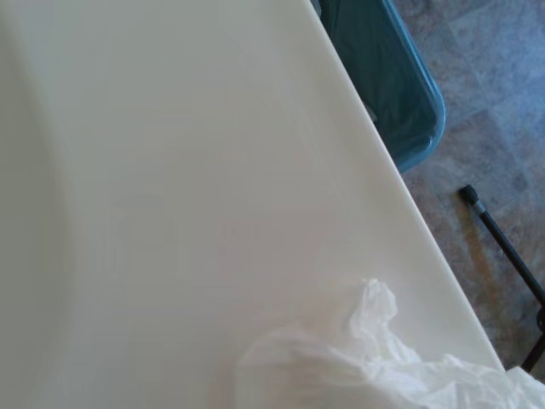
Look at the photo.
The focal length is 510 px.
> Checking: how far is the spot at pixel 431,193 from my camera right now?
103.7 centimetres
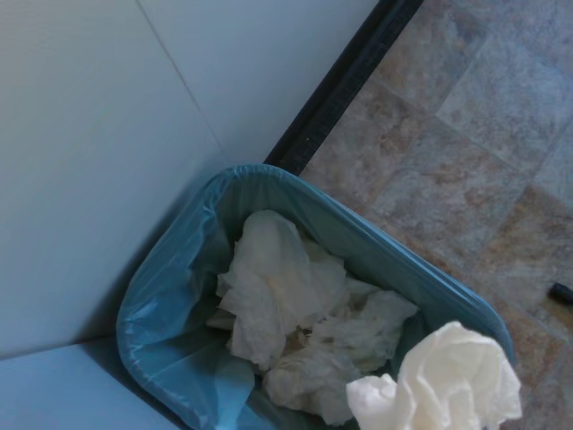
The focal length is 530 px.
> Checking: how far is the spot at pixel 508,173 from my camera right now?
92.4 centimetres
